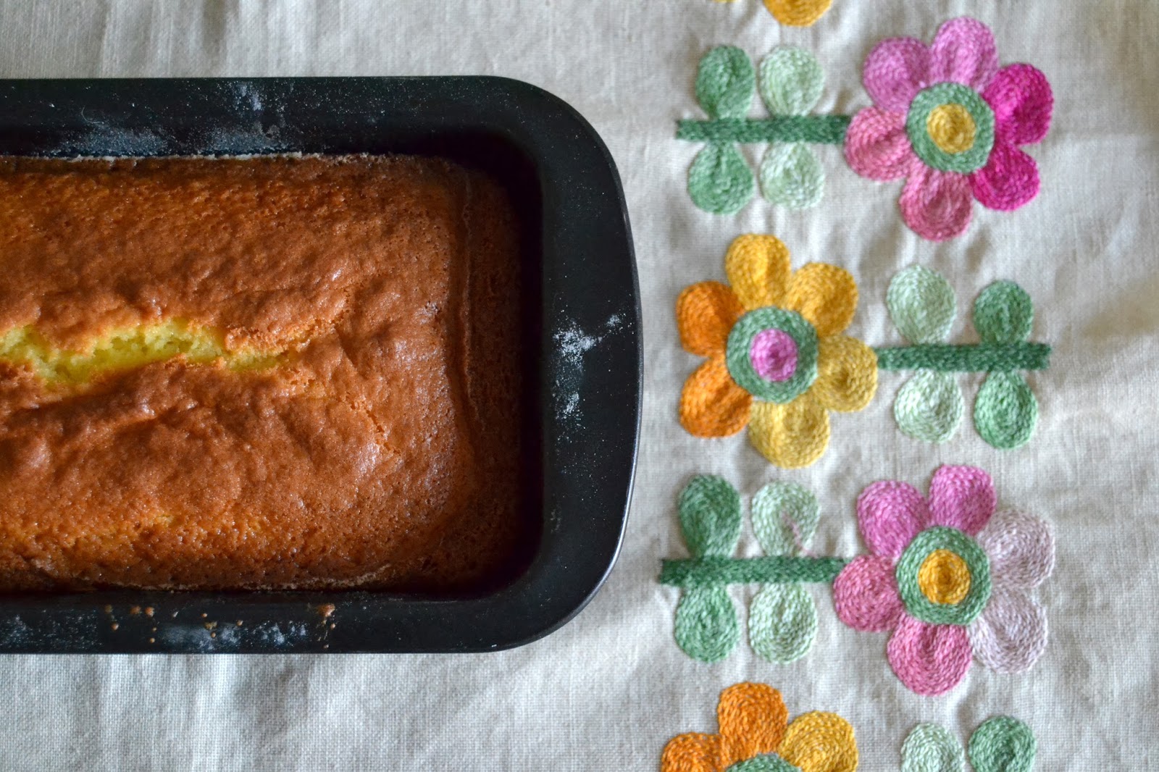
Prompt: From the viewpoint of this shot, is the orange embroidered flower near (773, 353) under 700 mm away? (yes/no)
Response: Yes.

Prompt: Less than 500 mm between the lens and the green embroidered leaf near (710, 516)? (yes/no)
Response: Yes.

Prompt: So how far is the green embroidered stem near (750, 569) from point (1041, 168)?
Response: 123 mm.

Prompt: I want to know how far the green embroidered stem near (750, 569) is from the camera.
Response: 331 mm.

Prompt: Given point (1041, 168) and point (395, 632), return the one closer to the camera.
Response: Point (395, 632).

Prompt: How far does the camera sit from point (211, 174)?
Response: 298 mm.

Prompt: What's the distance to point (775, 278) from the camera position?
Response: 337 mm.

